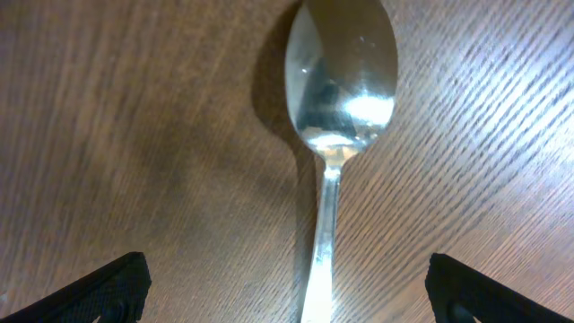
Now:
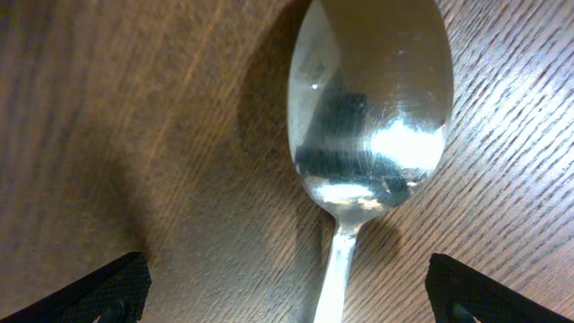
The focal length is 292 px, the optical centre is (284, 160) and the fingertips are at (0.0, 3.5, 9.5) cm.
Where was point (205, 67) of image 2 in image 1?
[228, 59]
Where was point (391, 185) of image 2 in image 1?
[361, 132]
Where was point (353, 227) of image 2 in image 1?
[338, 163]
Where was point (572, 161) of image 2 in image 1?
[501, 117]
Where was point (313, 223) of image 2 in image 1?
[309, 172]
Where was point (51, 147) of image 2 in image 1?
[122, 121]
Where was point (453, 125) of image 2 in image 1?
[407, 92]
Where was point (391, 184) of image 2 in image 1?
[361, 132]
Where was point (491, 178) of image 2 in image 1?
[441, 133]
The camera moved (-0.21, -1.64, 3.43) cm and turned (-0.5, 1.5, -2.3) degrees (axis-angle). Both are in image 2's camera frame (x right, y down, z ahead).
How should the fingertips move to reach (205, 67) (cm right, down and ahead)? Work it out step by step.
Match in image 1: (228, 59)
Lens distortion: small
Corrected for the turn = (228, 59) rotated by (0.5, -1.5, 2.3) degrees = (224, 53)
Shift in x = 224 - 205 = 19 px
Pixels from centre = 224 - 284 = -60 px
Depth = (focal length * move right - pixels from centre * move ahead) / shift = (292 * (-0.21) - (-60) * 3.43) / 19 = (-61.32 - (-205.8)) / 19 = 144.48 / 19 = 7.6 cm
Right of the camera = (x - centre x) * depth / focal length = (205 - 284) * 7.6 / 292 = -2.1 cm
Down from the camera = (y - centre y) * depth / focal length = (67 - 160) * 7.6 / 292 = -2.4 cm
From the fingertips = (right, down, depth) - fingertips = (-2.1, -2.4, 7.6) - (0.0, 3.5, 9.5) = (-2.1, -5.9, -1.9) cm
Would the fingertips close on that exact spot? no
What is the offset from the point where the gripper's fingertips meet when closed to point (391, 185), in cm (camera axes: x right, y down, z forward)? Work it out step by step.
Match in image 1: (361, 132)
Lens distortion: small
Corrected for the turn = (361, 132) rotated by (0.5, -1.5, 2.3) degrees = (354, 133)
Shift in y = 133 - 185 = -52 px
Pixels from centre = 133 - 160 = -27 px
Depth = (focal length * move down - pixels from centre * move ahead) / shift = (292 * (-1.64) - (-27) * 3.43) / (-52) = (-478.88 - (-92.61)) / (-52) = -386.27 / (-52) = 7.4 cm
Right of the camera = (x - centre x) * depth / focal length = (391 - 284) * 7.4 / 292 = 2.7 cm
Down from the camera = (y - centre y) * depth / focal length = (185 - 160) * 7.4 / 292 = 0.6 cm
From the fingertips = (right, down, depth) - fingertips = (2.7, 0.6, 7.4) - (0.0, 3.5, 9.5) = (2.7, -2.9, -2.1) cm
Would the fingertips close on that exact spot? no
